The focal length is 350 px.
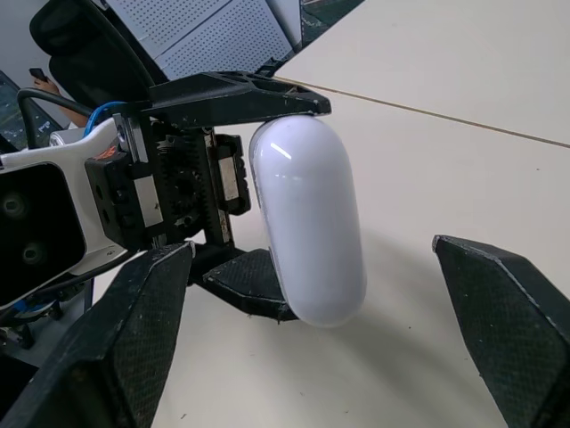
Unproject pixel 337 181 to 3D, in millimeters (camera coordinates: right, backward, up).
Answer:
(12, -81, 8)

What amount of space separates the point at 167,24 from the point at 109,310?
1.128 metres

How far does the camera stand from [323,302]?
0.085 m

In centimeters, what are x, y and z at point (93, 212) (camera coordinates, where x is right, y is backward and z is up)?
(-8.1, -14.8, 0.1)

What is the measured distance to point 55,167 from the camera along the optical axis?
0.438 ft

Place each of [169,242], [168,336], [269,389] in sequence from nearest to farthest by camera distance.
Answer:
[168,336] < [169,242] < [269,389]

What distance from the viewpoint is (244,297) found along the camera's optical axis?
122 millimetres

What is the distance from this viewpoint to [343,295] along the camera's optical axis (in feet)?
0.281

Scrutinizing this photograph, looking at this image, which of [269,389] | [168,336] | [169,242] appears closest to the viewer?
[168,336]

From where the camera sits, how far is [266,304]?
0.118m

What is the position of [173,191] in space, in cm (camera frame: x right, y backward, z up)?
(-4.8, -15.0, 1.0)

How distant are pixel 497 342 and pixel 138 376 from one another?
0.237 ft

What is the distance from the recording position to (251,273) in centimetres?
13.8

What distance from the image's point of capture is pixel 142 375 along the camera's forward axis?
0.220ft

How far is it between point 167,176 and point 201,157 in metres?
0.016

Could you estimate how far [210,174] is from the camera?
0.153 metres

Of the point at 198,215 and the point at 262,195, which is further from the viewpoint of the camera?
the point at 198,215

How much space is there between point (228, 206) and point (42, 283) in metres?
0.078

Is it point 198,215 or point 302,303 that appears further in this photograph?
point 198,215

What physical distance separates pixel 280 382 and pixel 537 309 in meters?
0.183

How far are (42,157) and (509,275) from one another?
153 millimetres

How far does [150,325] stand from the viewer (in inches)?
2.80
